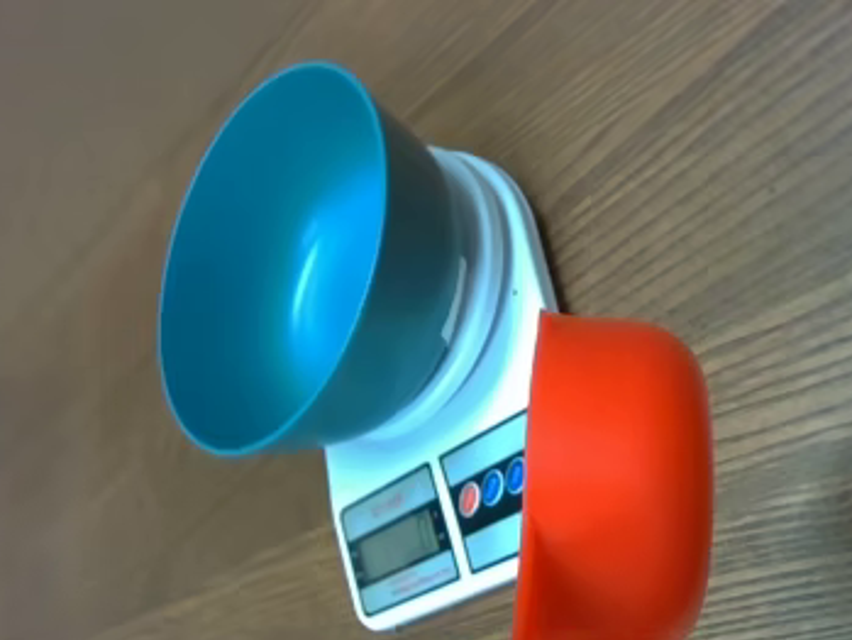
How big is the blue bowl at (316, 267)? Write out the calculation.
Actual span ~ 15.8 cm
Edge pixels: (310, 64), (310, 445)
Apparent span = 445 - 64 = 381 px
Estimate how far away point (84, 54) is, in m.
0.56
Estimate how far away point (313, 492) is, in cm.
45.1
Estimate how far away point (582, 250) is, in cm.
35.5
